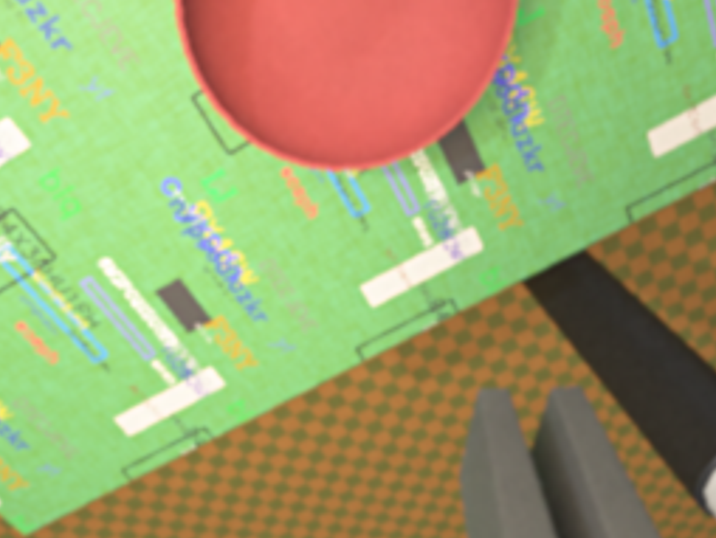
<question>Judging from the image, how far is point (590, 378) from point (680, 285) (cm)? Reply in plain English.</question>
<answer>Somewhere around 31.2 cm.</answer>
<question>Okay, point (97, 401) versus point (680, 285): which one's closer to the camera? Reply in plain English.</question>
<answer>Point (97, 401) is the nearer one.</answer>
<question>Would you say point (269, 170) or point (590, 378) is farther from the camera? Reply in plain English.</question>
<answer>My answer is point (590, 378).</answer>
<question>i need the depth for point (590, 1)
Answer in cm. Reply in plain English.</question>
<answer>Approximately 37.8 cm.</answer>
